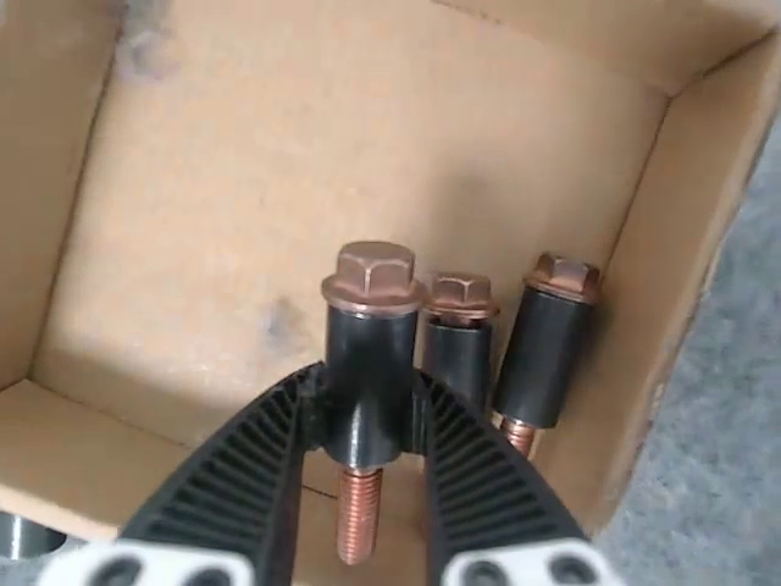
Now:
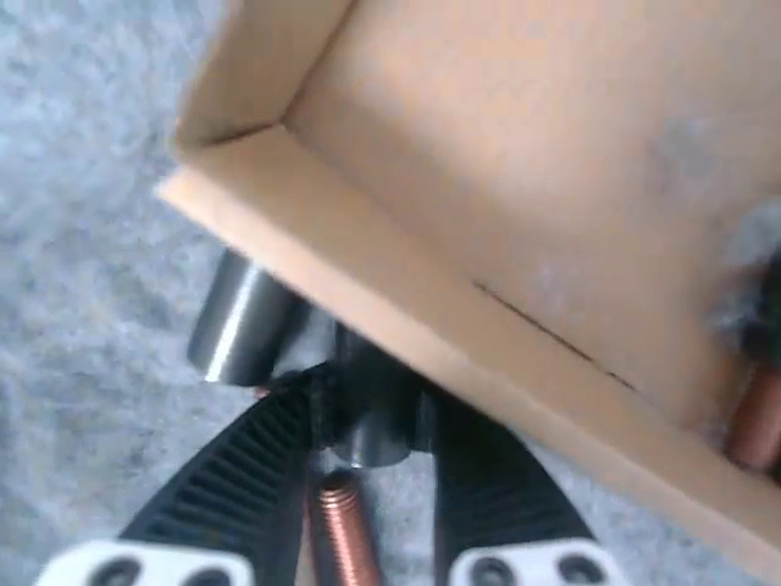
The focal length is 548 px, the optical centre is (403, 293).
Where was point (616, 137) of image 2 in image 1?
[244, 337]
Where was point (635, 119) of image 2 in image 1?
[251, 323]
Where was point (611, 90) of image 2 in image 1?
[231, 311]
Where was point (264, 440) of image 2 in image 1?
on the gripper
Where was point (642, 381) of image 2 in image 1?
[316, 492]
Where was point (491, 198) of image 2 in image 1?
[179, 395]
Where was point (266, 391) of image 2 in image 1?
hidden
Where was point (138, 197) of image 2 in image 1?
out of view
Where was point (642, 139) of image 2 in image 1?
[260, 334]
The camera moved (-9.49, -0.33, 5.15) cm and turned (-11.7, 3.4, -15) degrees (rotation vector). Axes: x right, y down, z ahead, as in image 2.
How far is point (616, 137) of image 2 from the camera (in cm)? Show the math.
Match in image 1: (244, 337)
Lens distortion: small
Corrected for the turn = (244, 337) rotated by (11.7, -3.4, 15) degrees = (215, 177)
Shift in x = 215 - 616 = -401 px
Pixels from centre = 215 - 403 = -188 px
Depth = (focal length · move right - pixels from centre · move ahead) / shift = (548 · (-9.49) - (-188) · 5.15) / (-401) = (-5200.52 - (-968.2)) / (-401) = -4232.32 / (-401) = 10.6 cm
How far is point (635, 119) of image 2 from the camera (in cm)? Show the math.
Match in image 1: (251, 323)
Lens distortion: small
Corrected for the turn = (251, 323) rotated by (11.7, -3.4, 15) degrees = (225, 165)
Shift in x = 225 - 635 = -410 px
Pixels from centre = 225 - 403 = -178 px
Depth = (focal length · move right - pixels from centre · move ahead) / shift = (548 · (-9.49) - (-178) · 5.15) / (-410) = (-5200.52 - (-916.7)) / (-410) = -4283.82 / (-410) = 10.4 cm
